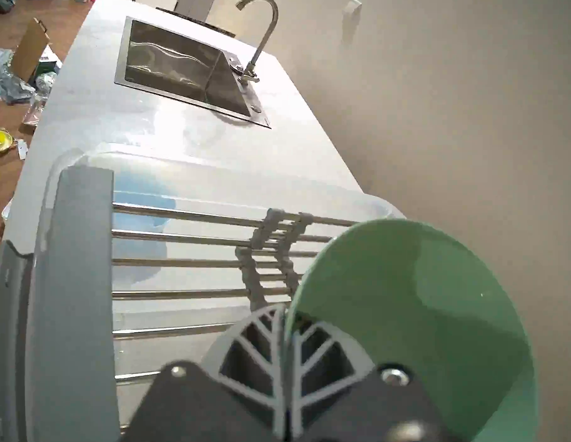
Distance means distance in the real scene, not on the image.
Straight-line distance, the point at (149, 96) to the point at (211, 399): 80.9 cm.
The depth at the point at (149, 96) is 72.4 cm.
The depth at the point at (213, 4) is 282.3 cm.
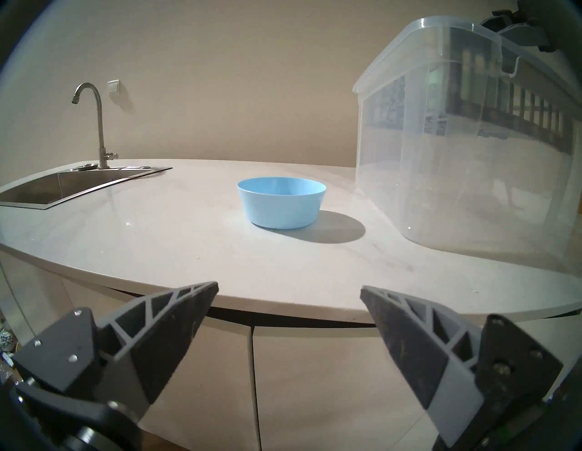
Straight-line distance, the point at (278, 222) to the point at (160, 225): 15.1 cm.
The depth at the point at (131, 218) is 28.7 cm.
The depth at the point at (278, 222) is 26.3 cm.
